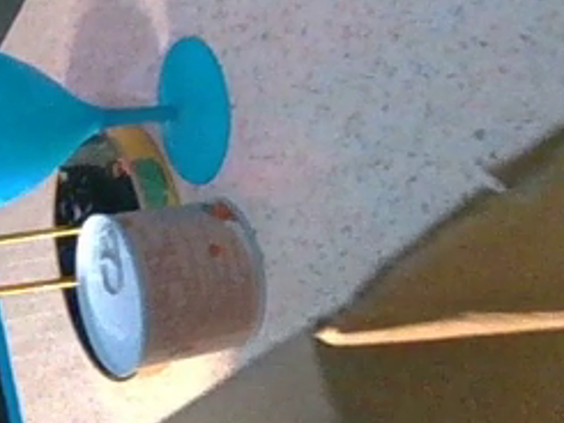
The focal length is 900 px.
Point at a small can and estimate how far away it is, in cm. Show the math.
Pixel: (171, 290)
Edge pixels: (150, 209), (189, 358)
Apparent span = sqrt((189 - 150)**2 + (358 - 209)**2) = 154 px
Actual span ~ 7.0 cm
Depth = focal length * actual span / apparent span = 900 * 7.0 / 154 = 40.9 cm
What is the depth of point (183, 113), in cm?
46.2
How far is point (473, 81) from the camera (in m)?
0.298
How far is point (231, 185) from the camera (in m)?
0.436
